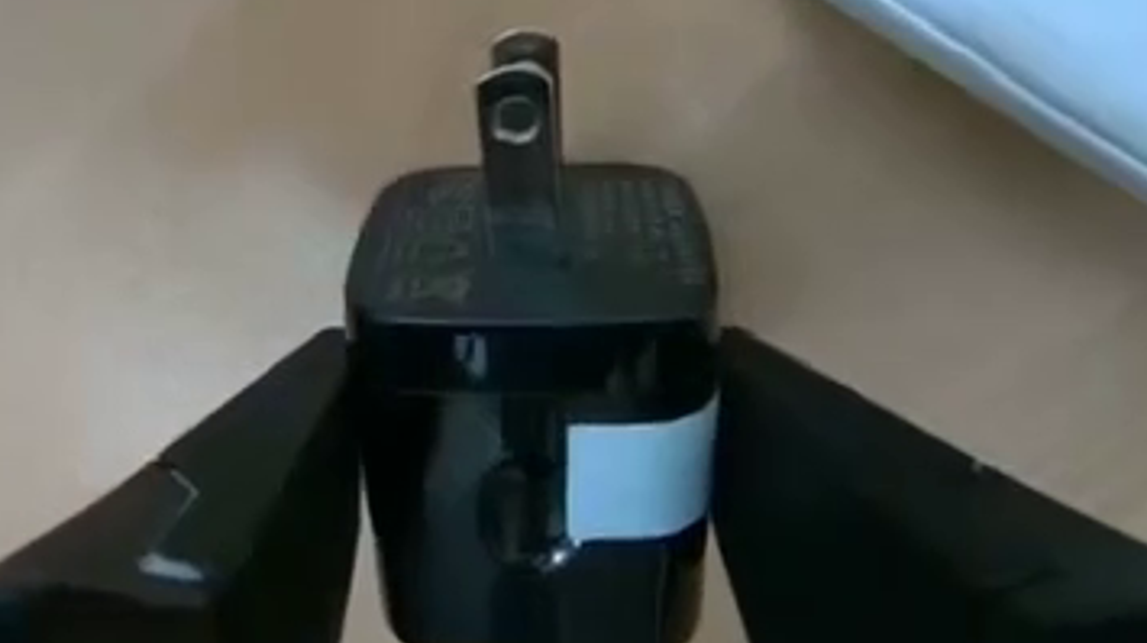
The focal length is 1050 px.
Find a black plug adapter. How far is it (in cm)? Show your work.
Position in the image: (531, 269)
Edge pixels: (353, 347), (712, 347)
Span in the image = 712 − 353 = 359 px
Physical span ≈ 3.1 cm
Depth = focal length × physical span ÷ span in the image = 1050 × 3.1 ÷ 359 = 9.1 cm
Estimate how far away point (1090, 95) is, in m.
0.09
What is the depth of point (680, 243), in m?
0.10
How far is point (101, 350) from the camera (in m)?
0.13
